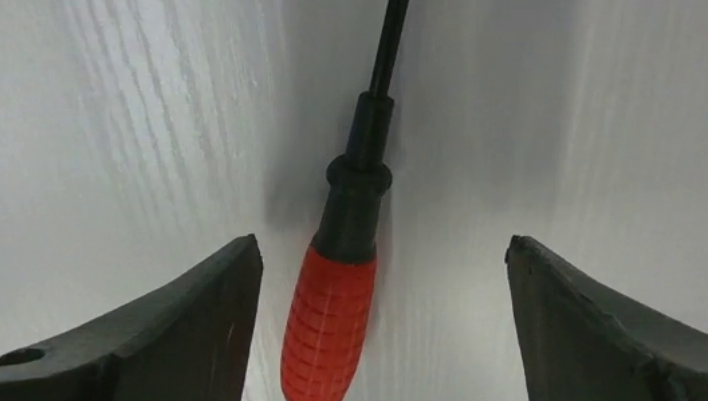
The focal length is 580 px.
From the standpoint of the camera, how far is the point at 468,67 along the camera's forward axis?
0.461ft

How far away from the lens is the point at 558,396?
10.5 cm

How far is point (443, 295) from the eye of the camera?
0.180 meters

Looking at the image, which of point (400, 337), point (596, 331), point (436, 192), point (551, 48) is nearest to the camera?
point (596, 331)

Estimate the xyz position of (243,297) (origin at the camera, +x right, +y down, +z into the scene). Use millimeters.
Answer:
(-25, 22, 132)

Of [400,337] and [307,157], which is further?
[400,337]

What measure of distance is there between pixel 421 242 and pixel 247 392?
0.085m

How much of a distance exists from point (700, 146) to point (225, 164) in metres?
0.129

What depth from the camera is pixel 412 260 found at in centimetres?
17.3

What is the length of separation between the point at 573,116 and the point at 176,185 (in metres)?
0.107

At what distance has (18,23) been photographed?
0.136m

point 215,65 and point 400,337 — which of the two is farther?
point 400,337

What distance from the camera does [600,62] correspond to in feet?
0.458

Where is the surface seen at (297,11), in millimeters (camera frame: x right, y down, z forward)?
(-13, -44, 134)

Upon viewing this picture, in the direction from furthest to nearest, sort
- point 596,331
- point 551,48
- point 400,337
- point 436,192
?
1. point 400,337
2. point 436,192
3. point 551,48
4. point 596,331

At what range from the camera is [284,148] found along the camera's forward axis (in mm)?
152

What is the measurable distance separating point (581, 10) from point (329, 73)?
0.062 m

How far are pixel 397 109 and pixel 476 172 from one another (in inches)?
1.14

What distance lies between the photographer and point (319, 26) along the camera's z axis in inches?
5.33

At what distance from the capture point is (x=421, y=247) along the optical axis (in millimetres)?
170

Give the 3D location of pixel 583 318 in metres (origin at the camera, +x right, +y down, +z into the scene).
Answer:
(0.037, 0.019, 0.090)

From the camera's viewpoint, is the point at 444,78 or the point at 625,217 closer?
the point at 444,78

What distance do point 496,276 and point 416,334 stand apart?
3.4 centimetres
